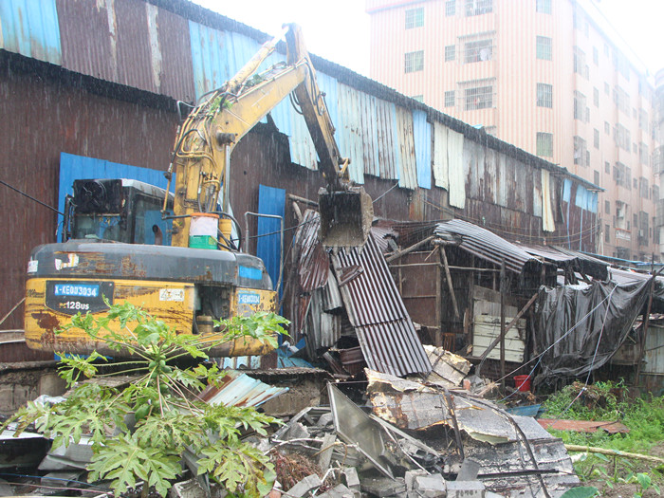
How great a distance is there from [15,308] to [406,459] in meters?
6.29

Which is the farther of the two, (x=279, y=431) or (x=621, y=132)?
(x=621, y=132)

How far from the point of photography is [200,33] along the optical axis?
1146cm

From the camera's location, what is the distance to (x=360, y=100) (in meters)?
15.1

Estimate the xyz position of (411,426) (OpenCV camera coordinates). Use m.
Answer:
(0.93, 2.09, 6.72)

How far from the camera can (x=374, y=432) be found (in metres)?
6.39

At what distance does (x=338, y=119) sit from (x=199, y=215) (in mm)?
8223

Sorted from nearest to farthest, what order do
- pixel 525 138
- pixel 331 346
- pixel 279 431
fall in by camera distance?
1. pixel 279 431
2. pixel 331 346
3. pixel 525 138

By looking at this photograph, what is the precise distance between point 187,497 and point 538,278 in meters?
11.3

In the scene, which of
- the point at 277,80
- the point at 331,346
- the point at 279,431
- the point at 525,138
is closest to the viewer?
the point at 279,431

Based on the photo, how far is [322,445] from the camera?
5.79m

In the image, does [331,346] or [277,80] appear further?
[331,346]

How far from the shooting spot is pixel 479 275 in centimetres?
1352

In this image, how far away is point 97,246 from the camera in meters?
5.97

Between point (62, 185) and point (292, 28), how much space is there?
184 inches

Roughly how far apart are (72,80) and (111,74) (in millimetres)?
646

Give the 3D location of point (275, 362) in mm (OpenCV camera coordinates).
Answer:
(-1143, 2305, 11578)

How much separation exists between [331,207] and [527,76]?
2800cm

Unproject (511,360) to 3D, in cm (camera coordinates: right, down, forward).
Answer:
(389, 242, 1236)

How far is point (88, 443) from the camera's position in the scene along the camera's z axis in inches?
184

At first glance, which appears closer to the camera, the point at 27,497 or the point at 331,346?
the point at 27,497

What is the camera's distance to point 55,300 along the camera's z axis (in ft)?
19.4

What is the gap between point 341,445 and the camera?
5.66 meters
